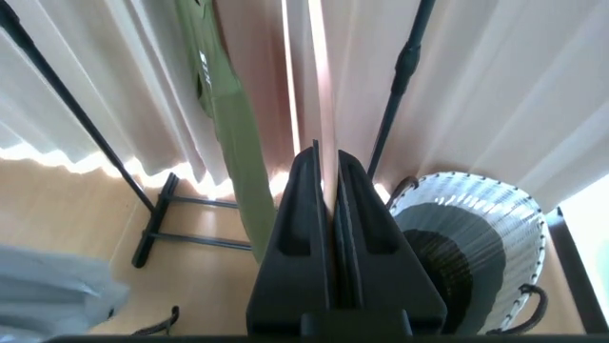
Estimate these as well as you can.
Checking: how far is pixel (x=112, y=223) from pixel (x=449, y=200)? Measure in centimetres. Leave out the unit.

116.7

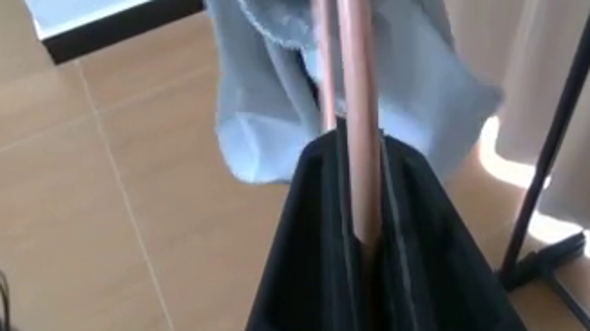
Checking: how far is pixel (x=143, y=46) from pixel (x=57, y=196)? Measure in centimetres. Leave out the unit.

53.8

